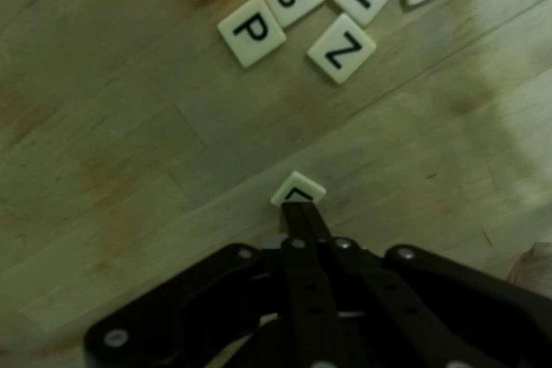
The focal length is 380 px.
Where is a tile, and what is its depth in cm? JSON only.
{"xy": [343, 48], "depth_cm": 14.1}
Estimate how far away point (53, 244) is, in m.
0.191
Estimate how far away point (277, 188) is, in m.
0.176
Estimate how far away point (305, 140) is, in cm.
16.4
